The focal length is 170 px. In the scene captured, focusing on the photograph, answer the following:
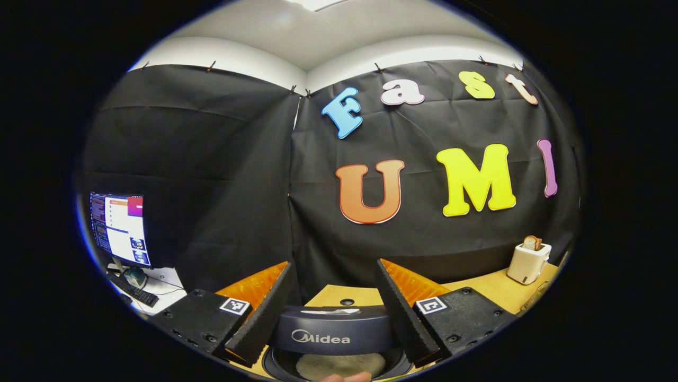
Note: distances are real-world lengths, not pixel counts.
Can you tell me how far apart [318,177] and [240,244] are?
0.534 m

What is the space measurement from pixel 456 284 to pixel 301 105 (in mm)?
1391

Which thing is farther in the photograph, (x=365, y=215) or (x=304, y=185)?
(x=304, y=185)

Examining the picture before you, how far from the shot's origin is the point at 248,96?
0.678 metres

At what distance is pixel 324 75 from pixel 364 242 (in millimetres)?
1619

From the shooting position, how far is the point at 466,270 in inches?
17.61

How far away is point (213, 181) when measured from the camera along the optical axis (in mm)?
626

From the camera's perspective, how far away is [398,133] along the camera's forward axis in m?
0.655

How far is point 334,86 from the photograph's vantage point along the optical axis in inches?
33.47

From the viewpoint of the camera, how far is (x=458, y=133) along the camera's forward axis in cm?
49.6

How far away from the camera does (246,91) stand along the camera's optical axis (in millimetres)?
660

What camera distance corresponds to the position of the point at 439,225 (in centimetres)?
53.1

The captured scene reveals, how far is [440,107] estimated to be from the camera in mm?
537

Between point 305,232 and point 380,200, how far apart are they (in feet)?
1.338

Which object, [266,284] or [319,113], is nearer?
[266,284]

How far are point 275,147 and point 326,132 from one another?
0.294m

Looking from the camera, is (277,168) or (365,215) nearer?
(365,215)

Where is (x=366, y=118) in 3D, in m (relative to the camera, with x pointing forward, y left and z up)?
(0.737, -0.141, 0.409)

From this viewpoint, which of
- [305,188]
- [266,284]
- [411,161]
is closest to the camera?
[266,284]

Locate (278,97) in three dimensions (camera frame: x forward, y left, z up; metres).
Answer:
(0.848, 0.370, 0.674)

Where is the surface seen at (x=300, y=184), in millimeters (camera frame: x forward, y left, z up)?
(827, 190, 45)

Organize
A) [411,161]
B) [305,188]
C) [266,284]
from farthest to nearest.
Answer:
[305,188] > [411,161] > [266,284]

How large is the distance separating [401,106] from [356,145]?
0.312 metres
